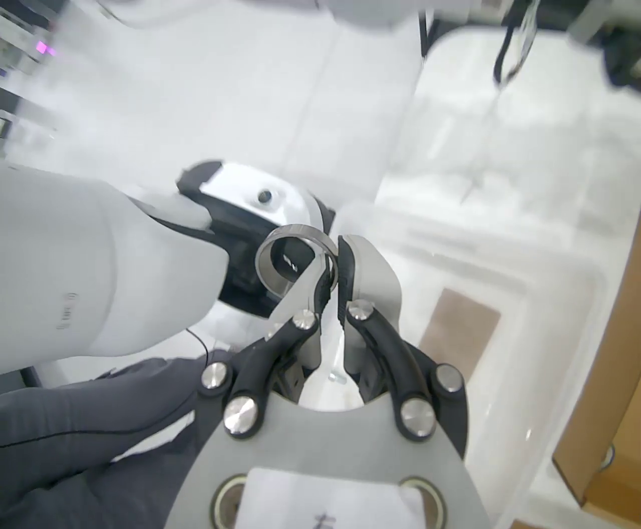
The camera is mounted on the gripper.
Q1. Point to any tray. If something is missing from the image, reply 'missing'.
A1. [499, 243]

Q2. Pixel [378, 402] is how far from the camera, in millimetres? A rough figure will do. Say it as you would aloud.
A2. sixty-two millimetres

